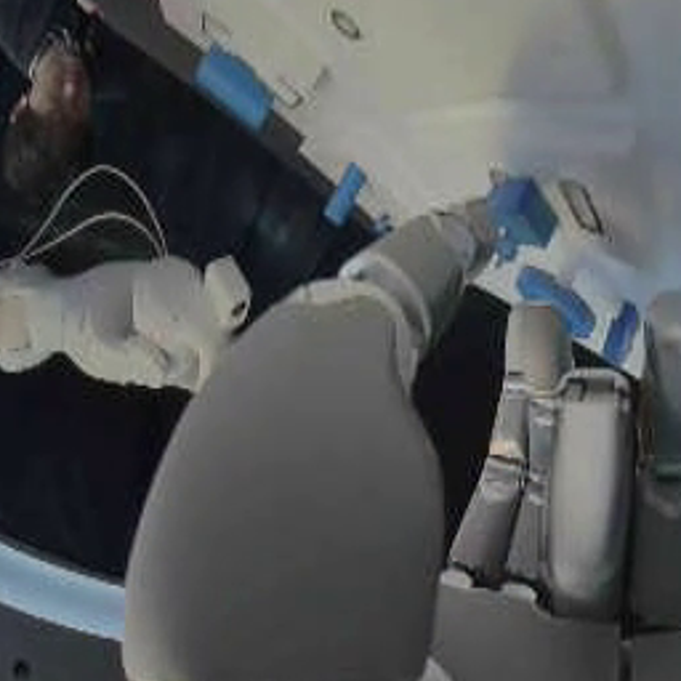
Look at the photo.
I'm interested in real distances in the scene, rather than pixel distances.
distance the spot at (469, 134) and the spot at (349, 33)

My estimate is 58 millimetres.

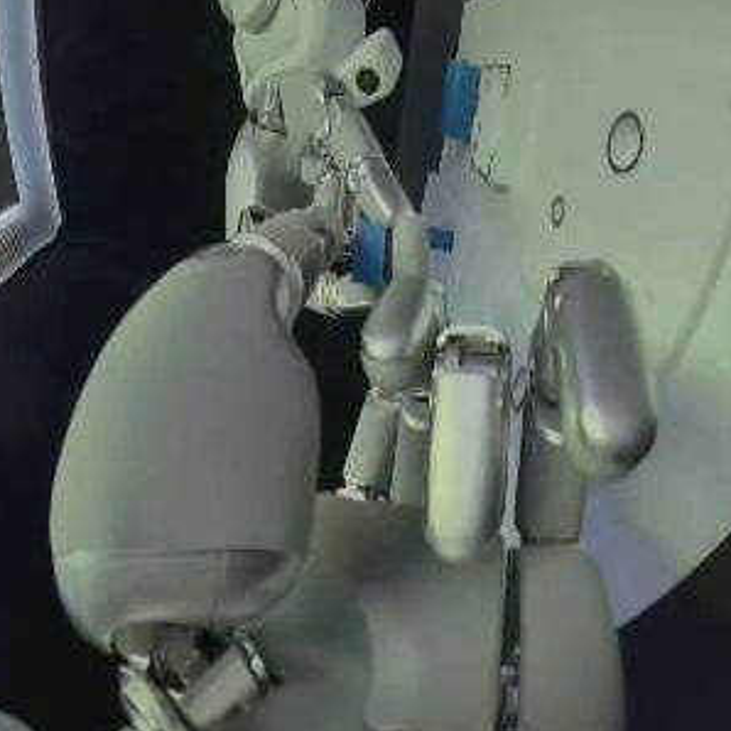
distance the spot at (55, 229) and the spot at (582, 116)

My estimate is 1738 millimetres.

